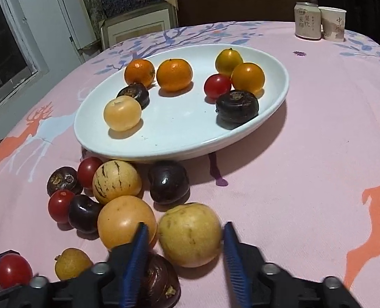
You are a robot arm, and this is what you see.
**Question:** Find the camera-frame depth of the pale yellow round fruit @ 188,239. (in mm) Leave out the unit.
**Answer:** 102

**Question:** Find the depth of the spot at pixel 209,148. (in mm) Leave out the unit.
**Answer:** 160

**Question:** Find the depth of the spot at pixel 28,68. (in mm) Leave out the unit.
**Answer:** 1087

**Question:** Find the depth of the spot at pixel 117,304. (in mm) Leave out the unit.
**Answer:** 57

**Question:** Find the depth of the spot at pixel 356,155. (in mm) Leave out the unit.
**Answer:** 155

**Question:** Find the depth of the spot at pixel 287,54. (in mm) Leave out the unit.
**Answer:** 344

